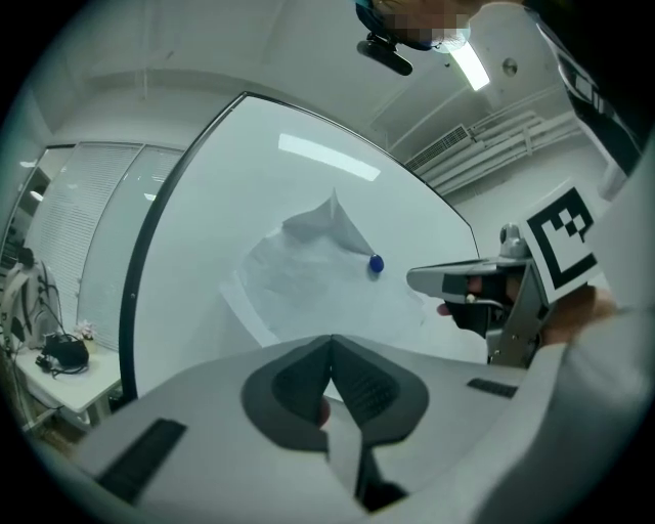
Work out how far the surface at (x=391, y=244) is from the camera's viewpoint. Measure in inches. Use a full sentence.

The camera sees the surface at (x=391, y=244) at a depth of 10.9 in.

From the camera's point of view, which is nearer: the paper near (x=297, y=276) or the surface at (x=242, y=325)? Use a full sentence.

Comparing the paper near (x=297, y=276) and the surface at (x=242, y=325), the smaller distance from the camera belongs to the surface at (x=242, y=325).

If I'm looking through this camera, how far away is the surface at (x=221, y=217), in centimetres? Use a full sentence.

The range from the camera to the surface at (x=221, y=217) is 15.4 cm.

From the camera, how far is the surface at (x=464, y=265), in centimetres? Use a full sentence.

Looking through the camera, the surface at (x=464, y=265) is about 11.8 cm away.

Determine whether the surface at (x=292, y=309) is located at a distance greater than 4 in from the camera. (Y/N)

Y

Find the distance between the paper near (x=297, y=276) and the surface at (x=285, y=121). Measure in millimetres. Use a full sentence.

Between the paper near (x=297, y=276) and the surface at (x=285, y=121), the distance is 317 mm.

